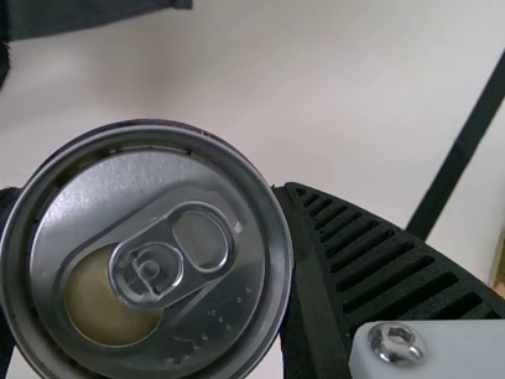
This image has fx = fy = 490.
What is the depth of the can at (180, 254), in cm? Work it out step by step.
Real span: about 5.5 cm
Opposite edges: (9, 323), (281, 214)
Span in the image = sqrt((281 - 9)^2 + (323 - 214)^2) = 293 px
Distance from the camera = focal length * real span / span in the image = 490 * 5.5 / 293 = 9.2 cm
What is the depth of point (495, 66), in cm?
38.0
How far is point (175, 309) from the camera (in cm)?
9.2
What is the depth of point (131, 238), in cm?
9.0
